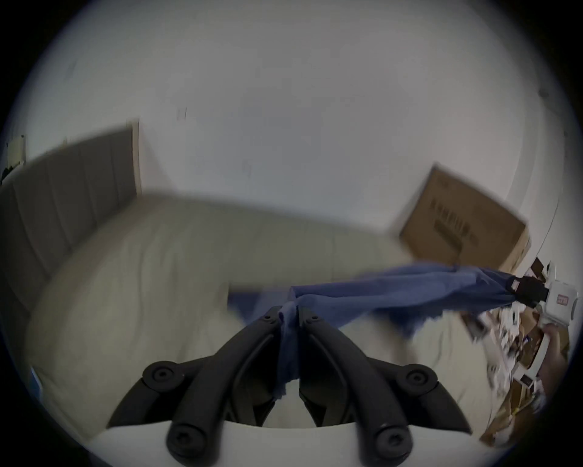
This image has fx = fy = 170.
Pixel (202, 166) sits 673 mm from the camera.
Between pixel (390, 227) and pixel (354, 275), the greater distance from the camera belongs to pixel (390, 227).
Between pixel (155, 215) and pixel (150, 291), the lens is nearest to pixel (150, 291).
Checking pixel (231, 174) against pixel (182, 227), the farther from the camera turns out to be pixel (231, 174).
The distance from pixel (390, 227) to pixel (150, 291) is 1112 mm.
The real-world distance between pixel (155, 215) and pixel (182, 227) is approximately 151 mm.
